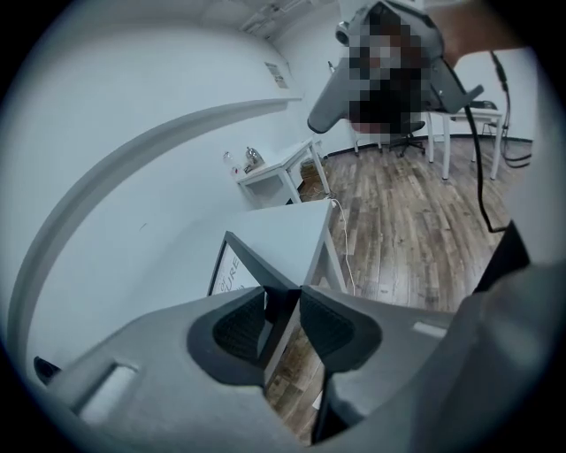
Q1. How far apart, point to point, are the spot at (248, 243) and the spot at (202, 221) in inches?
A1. ~22.0 in.

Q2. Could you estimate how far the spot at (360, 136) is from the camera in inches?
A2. ~89.0 in.

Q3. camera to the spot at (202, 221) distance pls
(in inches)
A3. ~28.6 in.

